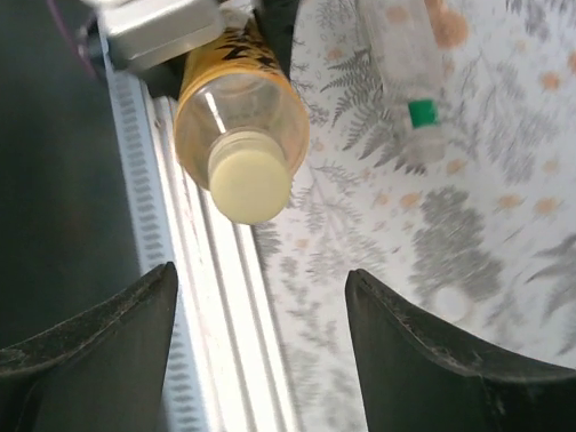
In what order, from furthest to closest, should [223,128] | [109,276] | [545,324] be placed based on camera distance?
1. [109,276]
2. [545,324]
3. [223,128]

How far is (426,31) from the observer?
447 millimetres

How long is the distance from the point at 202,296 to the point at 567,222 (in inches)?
14.88

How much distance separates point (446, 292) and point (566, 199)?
151 mm

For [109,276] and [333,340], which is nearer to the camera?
[333,340]

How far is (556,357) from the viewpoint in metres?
0.437

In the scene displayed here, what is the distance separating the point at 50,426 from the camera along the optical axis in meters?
0.061

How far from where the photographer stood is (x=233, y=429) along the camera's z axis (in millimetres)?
457

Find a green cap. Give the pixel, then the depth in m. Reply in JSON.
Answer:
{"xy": [422, 113], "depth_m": 0.434}

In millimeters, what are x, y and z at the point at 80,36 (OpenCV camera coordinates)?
(-255, -221, 538)

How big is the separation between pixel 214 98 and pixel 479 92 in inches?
15.27

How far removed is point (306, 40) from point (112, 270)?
34.2 cm

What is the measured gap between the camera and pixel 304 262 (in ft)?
1.561

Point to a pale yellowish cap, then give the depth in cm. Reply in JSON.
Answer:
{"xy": [250, 178], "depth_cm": 16.0}

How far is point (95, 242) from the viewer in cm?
50.4

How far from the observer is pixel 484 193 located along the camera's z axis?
0.468m

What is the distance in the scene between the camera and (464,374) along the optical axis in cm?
6.4

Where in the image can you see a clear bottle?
(399, 38)

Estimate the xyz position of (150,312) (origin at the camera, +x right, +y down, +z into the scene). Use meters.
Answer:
(-0.035, 0.025, 0.112)

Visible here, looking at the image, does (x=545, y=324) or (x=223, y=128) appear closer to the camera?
(x=223, y=128)
